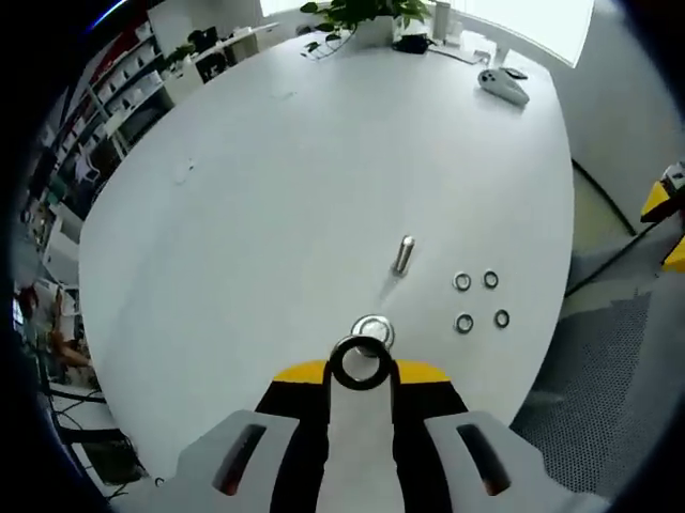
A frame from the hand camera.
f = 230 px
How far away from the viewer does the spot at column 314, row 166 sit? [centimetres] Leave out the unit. 27.3
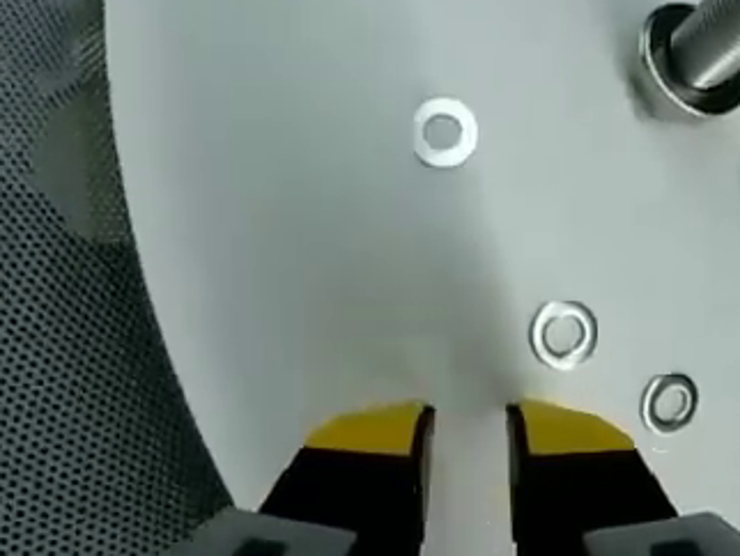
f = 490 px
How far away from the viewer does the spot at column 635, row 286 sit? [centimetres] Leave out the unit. 12.4
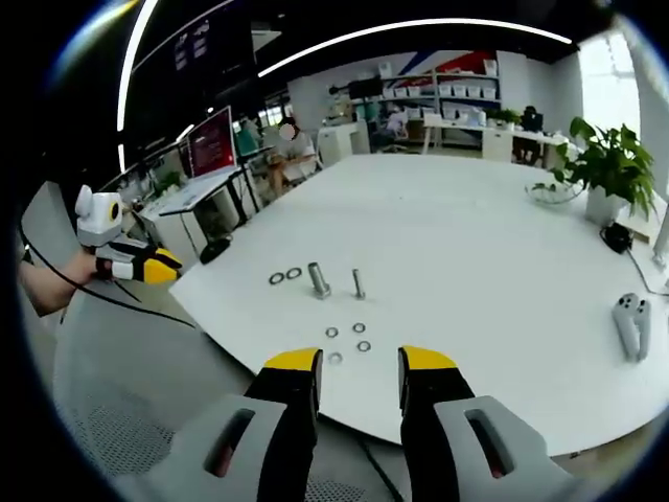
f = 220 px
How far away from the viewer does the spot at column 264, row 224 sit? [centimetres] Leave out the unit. 67.2
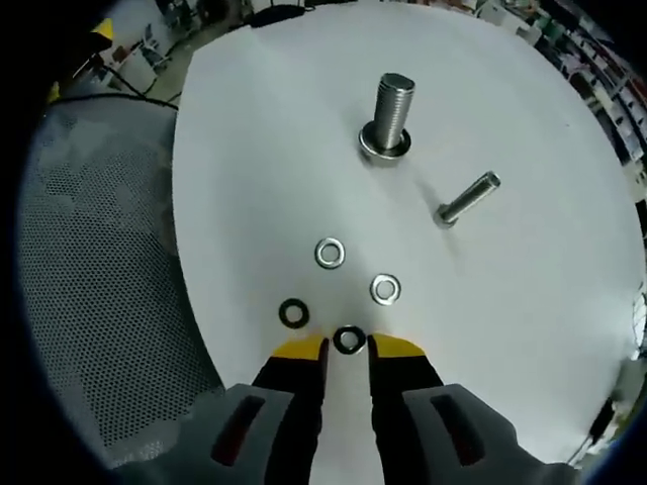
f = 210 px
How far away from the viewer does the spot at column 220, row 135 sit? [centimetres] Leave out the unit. 15.9
